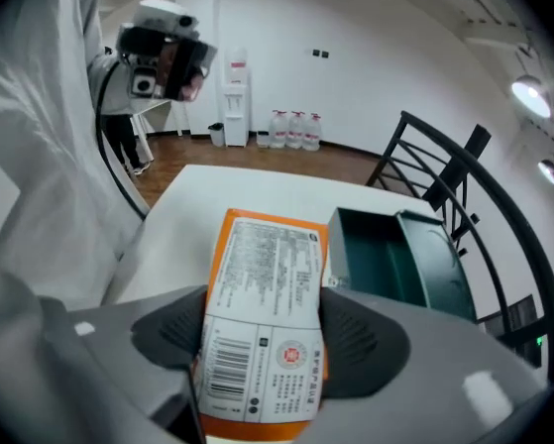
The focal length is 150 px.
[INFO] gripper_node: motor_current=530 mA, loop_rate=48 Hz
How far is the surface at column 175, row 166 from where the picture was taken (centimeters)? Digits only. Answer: 159.4
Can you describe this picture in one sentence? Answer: A gripper holds an orange and white package with a barcode above a white table, with an open dark green box beside it and a water dispenser against the far wall.
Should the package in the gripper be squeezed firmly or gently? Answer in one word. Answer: Gently
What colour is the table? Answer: White
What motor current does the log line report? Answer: The log line reports a motor current of 530 mA.
